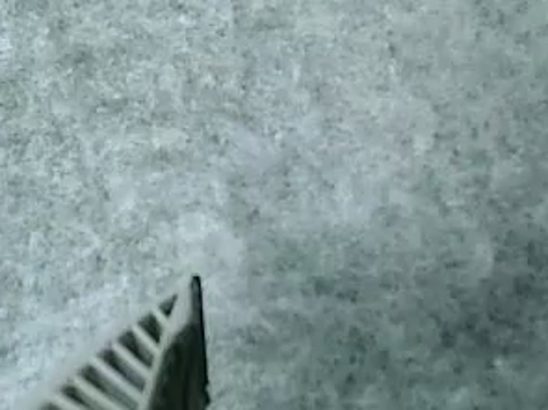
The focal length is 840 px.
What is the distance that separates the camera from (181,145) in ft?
0.47

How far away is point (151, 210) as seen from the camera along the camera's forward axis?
0.14 meters

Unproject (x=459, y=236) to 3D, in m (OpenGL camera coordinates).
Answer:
(0.029, -0.005, -0.131)

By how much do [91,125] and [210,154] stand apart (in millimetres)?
22

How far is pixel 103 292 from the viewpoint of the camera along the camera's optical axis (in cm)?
14.0

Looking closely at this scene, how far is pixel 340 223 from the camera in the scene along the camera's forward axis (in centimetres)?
13.5

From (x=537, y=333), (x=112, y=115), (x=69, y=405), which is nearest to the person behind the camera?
(x=69, y=405)

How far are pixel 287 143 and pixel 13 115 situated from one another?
50 mm

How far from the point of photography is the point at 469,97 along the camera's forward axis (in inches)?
5.38

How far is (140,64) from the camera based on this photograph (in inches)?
5.84

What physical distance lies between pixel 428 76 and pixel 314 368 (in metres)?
0.05

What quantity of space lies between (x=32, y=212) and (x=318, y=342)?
5.4cm

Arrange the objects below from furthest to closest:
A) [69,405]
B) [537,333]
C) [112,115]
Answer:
[112,115], [537,333], [69,405]

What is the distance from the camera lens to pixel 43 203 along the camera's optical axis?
0.475 ft

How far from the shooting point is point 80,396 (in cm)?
10.0

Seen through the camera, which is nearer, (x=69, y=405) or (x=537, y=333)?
(x=69, y=405)

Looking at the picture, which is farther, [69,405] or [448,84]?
[448,84]

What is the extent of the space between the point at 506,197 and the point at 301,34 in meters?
0.04

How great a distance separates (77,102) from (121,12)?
0.061 ft

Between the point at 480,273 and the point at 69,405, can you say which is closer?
the point at 69,405

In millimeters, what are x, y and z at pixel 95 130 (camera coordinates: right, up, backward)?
(-31, 13, -146)

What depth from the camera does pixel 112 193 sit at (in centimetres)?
14.3

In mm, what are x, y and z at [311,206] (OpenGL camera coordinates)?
(6, 0, -136)
